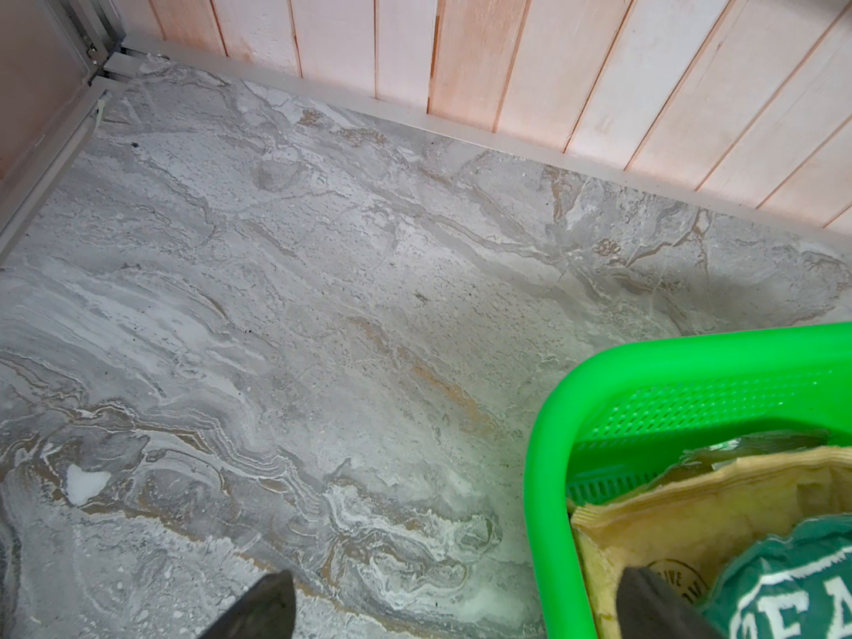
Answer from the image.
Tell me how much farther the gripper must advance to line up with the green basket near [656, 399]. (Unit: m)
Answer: I'd say 0.105 m.
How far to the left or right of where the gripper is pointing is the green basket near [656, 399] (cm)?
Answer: It comes to 10.0 cm right.
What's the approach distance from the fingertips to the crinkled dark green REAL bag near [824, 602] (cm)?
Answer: The crinkled dark green REAL bag near [824, 602]: 4.9 cm.
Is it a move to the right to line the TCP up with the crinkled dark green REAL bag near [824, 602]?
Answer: yep
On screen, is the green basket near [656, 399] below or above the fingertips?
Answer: The green basket near [656, 399] appears above the fingertips in the picture.
